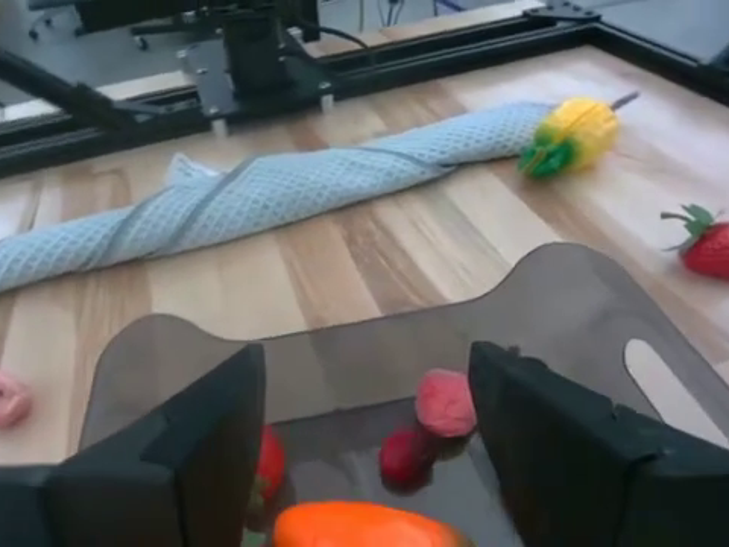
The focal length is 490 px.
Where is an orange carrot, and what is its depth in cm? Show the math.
Pixel: (322, 523)
Edge pixels: (275, 524), (442, 524)
Size in pixels = 442 - 275 = 167 px
Physical size ≈ 5.9 cm
Depth = focal length × physical size / size in pixels = 490 × 5.9 / 167 = 17.3 cm
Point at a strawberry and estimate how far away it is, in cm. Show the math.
Pixel: (717, 249)
Edge pixels: (695, 270), (717, 222)
Size in pixels = √((717 - 695)² + (270 - 222)²) = 53 px
Physical size ≈ 2.8 cm
Depth = focal length × physical size / size in pixels = 490 × 2.8 / 53 = 25.9 cm
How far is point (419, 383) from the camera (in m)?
0.232
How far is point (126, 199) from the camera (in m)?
0.397
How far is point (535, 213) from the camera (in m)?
0.337
